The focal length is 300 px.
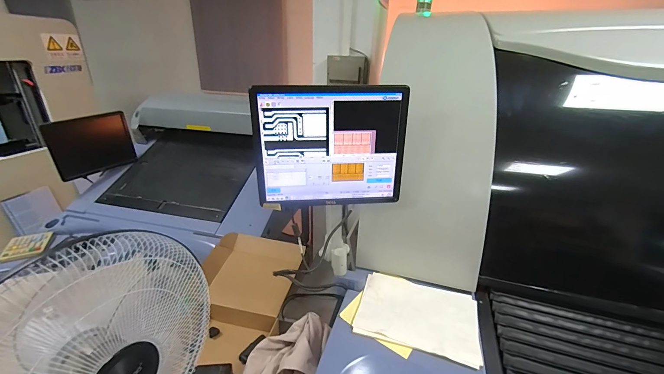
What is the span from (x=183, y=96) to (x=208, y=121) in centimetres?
21.2

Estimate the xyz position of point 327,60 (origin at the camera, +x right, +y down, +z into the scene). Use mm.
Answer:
(-22, -661, 1585)

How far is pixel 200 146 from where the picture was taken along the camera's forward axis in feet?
6.30

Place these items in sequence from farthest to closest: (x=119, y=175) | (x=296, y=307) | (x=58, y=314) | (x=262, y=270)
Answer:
(x=119, y=175)
(x=296, y=307)
(x=262, y=270)
(x=58, y=314)

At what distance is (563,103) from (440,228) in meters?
0.46

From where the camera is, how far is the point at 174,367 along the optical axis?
71.3 centimetres

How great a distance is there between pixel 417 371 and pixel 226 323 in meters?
0.70

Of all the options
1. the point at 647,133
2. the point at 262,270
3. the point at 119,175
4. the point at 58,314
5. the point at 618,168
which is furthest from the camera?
the point at 119,175

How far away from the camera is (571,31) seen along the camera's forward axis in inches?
36.64

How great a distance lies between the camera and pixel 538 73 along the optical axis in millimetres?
831

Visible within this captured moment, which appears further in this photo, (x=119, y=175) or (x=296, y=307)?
(x=119, y=175)

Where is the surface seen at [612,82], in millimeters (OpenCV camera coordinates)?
(745, -278, 803)

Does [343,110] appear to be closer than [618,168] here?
Yes

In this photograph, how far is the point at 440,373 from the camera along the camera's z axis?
0.68m

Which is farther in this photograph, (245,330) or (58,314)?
(245,330)

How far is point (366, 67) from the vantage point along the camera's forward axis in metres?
1.54

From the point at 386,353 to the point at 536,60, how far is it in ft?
2.87

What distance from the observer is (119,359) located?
502 mm

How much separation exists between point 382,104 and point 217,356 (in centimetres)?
94.7

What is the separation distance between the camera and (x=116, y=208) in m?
1.59

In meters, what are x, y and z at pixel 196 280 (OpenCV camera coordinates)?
(-0.336, 0.234, 0.753)

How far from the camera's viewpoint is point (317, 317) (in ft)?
3.36

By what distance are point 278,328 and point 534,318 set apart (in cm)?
79.6
